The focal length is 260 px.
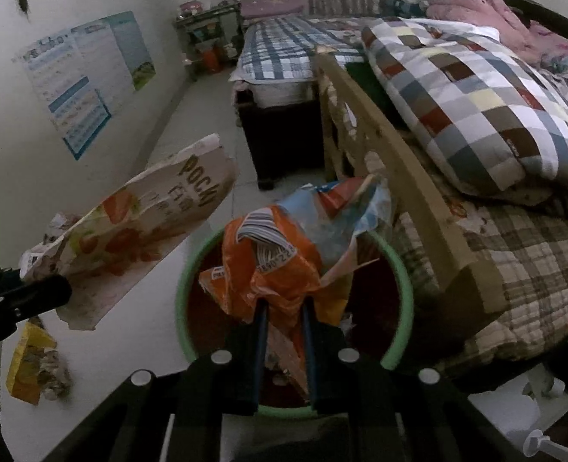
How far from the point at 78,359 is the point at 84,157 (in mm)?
1001

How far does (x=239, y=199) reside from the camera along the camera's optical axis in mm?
1068

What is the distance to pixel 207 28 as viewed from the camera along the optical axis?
2.147 m

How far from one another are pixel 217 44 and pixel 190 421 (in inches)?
124.44

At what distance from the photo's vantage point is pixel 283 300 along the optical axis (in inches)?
4.33

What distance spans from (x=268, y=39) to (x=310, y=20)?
30.72 inches

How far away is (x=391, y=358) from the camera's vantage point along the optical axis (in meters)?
0.193

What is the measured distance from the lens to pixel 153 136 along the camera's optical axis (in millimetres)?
1527

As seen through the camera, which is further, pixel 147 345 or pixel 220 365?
pixel 147 345

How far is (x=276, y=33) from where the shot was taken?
113.7 cm

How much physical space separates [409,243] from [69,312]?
1.233 ft

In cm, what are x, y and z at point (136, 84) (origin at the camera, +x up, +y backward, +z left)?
(95.3, -131.8, 94.8)

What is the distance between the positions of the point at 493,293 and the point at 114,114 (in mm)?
1590

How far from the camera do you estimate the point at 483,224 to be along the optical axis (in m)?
0.334

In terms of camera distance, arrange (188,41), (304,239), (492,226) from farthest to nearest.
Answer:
(188,41) → (492,226) → (304,239)

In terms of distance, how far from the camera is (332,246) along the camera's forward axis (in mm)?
112

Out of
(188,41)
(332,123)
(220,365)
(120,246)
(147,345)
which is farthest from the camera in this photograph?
(188,41)

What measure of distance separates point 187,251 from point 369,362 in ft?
1.086

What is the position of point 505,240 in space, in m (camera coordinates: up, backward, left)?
(-0.012, -0.308, -0.349)

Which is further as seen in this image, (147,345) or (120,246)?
(147,345)

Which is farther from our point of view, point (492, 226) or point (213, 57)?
point (213, 57)

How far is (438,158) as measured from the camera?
0.375 meters

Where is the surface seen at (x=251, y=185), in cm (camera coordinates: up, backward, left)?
(19.1, -110.3, 13.6)
